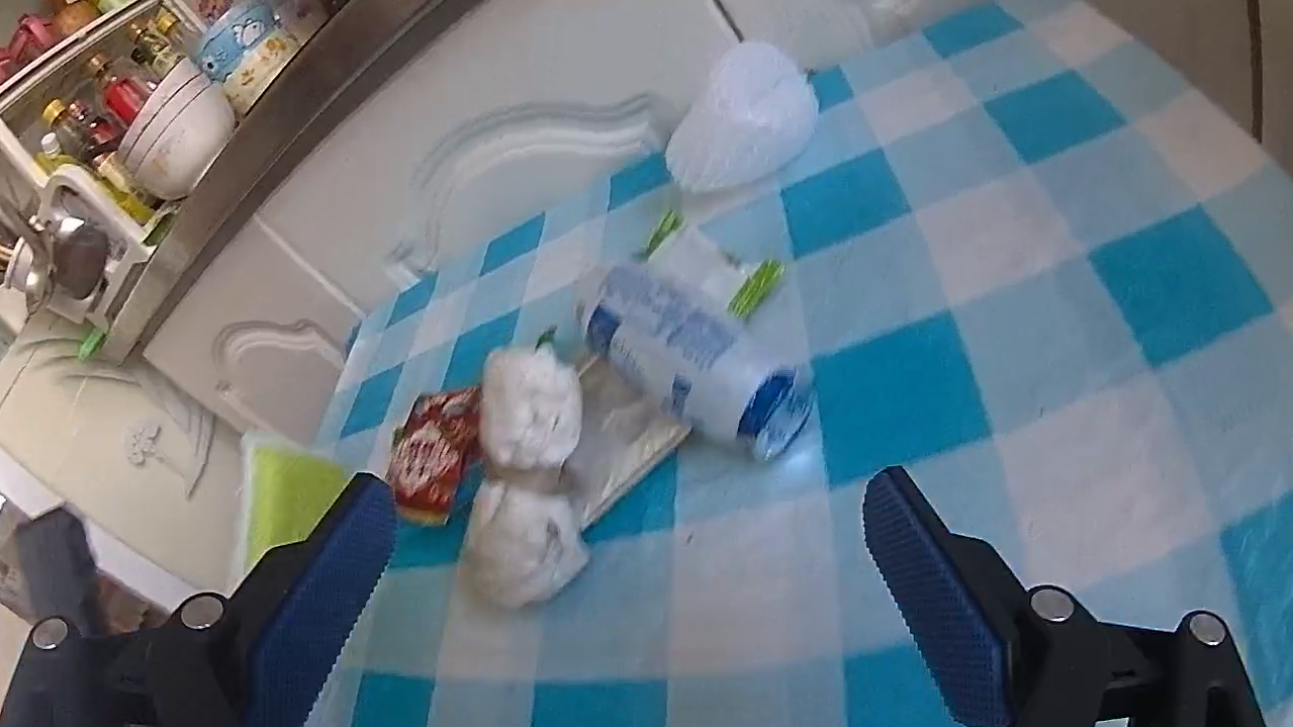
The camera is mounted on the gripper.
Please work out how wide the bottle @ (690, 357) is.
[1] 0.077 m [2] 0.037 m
[2]
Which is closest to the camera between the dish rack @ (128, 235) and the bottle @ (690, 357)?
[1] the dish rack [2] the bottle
[2]
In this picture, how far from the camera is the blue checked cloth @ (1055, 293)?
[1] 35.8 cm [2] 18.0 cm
[2]
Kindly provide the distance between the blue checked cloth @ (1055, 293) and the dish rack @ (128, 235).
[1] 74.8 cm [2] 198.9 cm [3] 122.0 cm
[1]
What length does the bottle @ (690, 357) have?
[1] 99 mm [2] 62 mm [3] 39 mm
[1]
